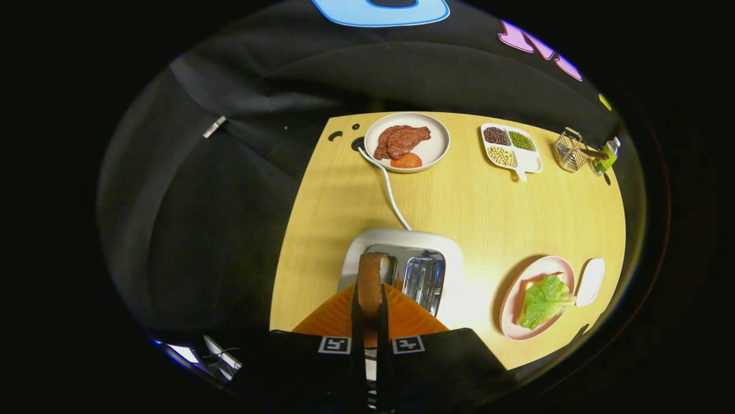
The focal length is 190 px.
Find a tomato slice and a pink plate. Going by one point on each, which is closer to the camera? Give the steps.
Tomato slice: at (409, 161), depth ≈ 40.2 cm
Pink plate: at (511, 302), depth ≈ 24.0 cm
Compare the depths: 24.0 < 40.2
Closer to the camera: pink plate
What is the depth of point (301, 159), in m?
0.75
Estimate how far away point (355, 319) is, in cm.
9.0
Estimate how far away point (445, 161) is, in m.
0.39
